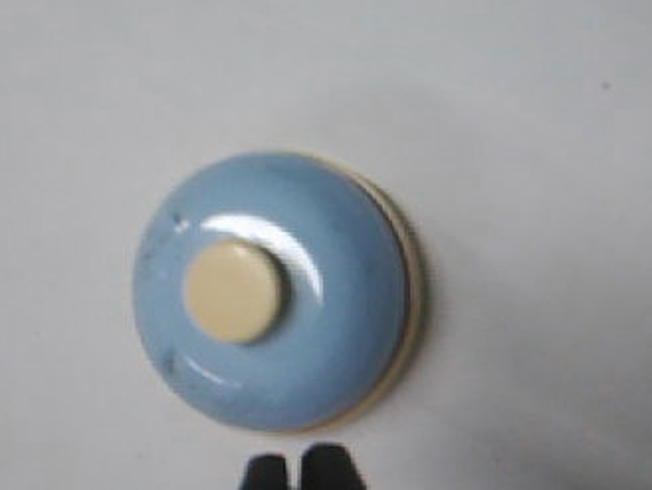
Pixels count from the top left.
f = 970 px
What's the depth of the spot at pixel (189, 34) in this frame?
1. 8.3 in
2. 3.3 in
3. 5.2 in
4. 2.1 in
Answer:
1
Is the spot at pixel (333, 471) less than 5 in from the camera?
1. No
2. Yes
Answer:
2
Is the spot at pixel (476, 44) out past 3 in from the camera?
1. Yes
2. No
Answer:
1
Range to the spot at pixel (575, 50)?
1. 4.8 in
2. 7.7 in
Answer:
2
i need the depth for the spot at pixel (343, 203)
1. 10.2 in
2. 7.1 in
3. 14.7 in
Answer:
2
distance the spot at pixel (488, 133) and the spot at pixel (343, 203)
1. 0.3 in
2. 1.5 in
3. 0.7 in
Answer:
2
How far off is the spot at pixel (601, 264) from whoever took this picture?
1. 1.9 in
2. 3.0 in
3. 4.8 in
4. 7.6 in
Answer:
4
